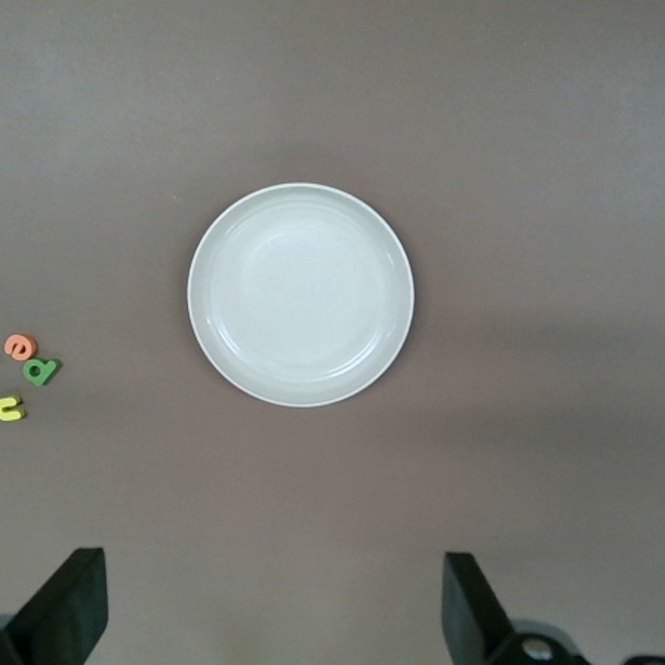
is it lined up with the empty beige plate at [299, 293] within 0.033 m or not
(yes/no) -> No.
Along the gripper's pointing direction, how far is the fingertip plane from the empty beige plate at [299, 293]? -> Around 37.1 cm forward.
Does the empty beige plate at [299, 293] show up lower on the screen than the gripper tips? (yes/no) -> No.
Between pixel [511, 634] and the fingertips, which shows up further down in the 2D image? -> In the 2D image, pixel [511, 634] appears further down.
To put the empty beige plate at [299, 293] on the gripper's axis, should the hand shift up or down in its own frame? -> Move up.
